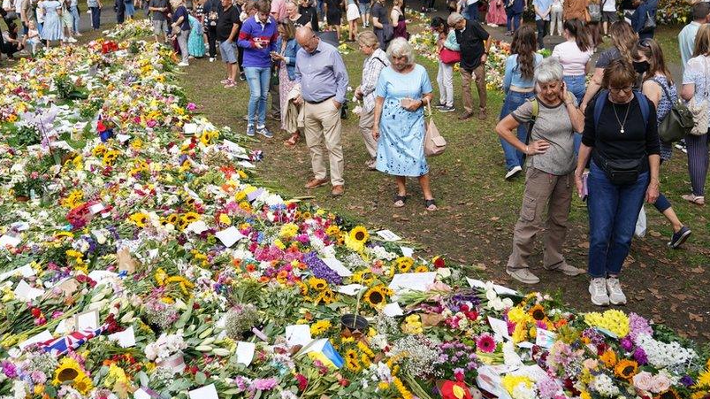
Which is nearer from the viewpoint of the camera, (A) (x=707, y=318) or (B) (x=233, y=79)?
(A) (x=707, y=318)

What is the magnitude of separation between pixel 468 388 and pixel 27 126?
814 cm

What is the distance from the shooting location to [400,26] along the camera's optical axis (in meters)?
17.6

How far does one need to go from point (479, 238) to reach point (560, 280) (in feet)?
3.86

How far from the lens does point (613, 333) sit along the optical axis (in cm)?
542

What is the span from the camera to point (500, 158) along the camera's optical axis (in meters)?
10.4

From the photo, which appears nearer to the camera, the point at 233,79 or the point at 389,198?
the point at 389,198

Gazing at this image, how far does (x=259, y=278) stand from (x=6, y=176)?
4.44m

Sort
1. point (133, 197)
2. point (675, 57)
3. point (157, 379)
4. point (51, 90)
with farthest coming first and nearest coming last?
point (675, 57) > point (51, 90) > point (133, 197) > point (157, 379)

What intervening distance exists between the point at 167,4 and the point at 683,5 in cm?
1671

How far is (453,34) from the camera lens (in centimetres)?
1237

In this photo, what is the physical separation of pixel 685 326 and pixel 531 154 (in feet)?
5.85

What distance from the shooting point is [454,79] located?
15907 millimetres

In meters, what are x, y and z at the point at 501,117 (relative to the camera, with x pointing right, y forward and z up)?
(2.00, 10.66, 1.12)

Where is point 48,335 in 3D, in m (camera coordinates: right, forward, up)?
(-2.10, 5.25, -0.93)

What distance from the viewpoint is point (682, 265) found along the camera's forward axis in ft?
23.3

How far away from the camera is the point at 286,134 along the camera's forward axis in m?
12.1

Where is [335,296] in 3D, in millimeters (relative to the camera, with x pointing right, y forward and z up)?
(-151, 5984, -748)

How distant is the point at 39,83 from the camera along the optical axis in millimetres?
13778

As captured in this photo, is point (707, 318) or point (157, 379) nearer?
point (157, 379)

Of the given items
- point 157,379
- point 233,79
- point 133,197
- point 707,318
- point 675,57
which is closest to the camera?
point 157,379

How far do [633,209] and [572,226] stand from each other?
1876mm

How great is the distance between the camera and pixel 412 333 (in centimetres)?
537
